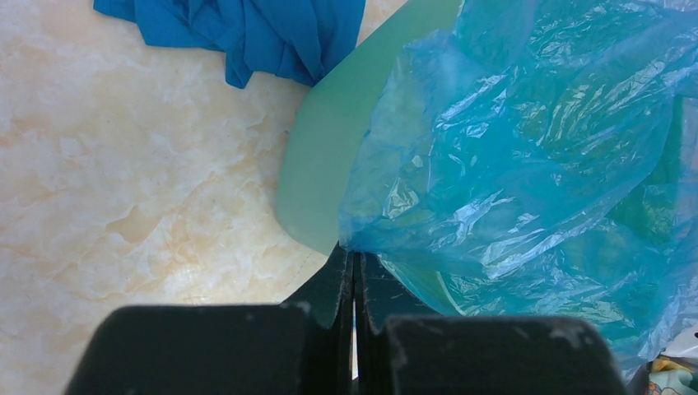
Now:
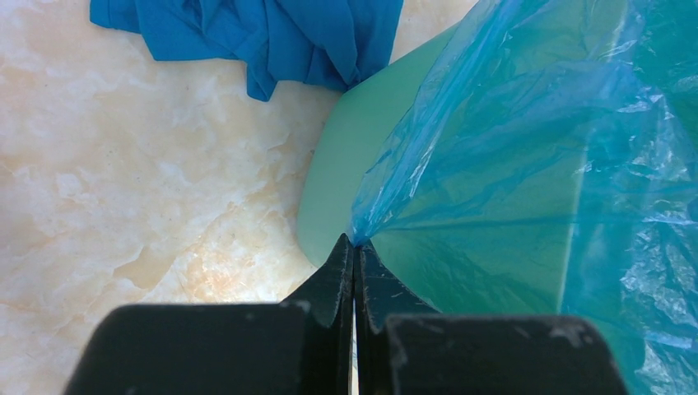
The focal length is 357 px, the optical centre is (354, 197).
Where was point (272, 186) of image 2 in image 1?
[250, 160]
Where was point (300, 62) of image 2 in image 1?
[272, 55]
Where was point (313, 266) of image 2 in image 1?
[286, 235]
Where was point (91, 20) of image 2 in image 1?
[94, 8]
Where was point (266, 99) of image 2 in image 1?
[241, 86]
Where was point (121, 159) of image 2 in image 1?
[117, 128]
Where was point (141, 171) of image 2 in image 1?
[134, 140]
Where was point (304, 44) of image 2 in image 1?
[277, 38]
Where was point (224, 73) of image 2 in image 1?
[208, 61]
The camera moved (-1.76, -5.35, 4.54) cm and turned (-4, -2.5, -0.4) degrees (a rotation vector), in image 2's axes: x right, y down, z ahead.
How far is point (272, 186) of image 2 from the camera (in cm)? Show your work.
Same point in image 1: (250, 160)
Lens distortion: small
With the camera's turn undone = (250, 160) rotated by (4, 2.5, 0.4) degrees = (266, 134)
Parallax in y = 134 − 186 = -52 px
Pixels from centre = 134 − 197 = -63 px
Depth = (focal length × move down − pixels from centre × move ahead) / parallax = (357 × (-5.35) − (-63) × 4.54) / (-52) = (-1909.95 − (-286.02)) / (-52) = -1623.93 / (-52) = 31.2 cm
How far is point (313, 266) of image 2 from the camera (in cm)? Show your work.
Same point in image 1: (286, 235)
Lens distortion: small
With the camera's turn undone = (286, 235) rotated by (4, 2.5, 0.4) degrees = (302, 209)
Parallax in y = 209 − 266 = -57 px
Pixels from centre = 209 − 197 = 12 px
Depth = (focal length × move down − pixels from centre × move ahead) / parallax = (357 × (-5.35) − 12 × 4.54) / (-57) = (-1909.95 − 54.48) / (-57) = -1964.43 / (-57) = 34.5 cm
